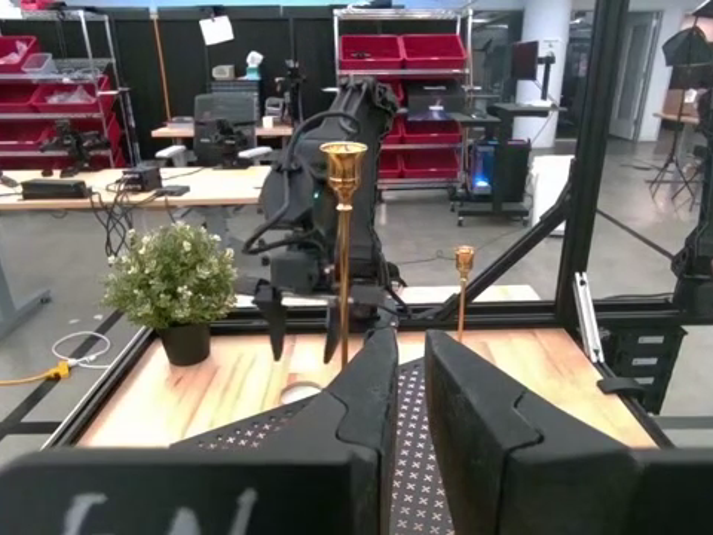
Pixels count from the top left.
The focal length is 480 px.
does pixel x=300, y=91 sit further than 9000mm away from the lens no
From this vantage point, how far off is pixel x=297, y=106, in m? approximately 4.051m
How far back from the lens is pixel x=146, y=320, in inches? approximately 26.8in
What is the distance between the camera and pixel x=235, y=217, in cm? approximately 375.9cm
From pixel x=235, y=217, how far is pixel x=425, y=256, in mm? approximately 1494mm
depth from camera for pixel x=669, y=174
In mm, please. approximately 4842mm
